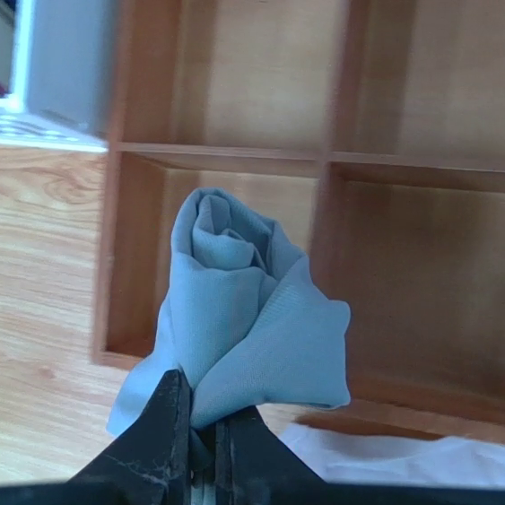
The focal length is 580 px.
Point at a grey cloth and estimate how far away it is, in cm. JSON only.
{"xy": [249, 326], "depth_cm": 12.3}
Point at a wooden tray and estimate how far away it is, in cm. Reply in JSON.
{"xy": [396, 119], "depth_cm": 23.6}
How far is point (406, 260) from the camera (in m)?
0.238
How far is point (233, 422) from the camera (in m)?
0.107
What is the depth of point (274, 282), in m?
0.130
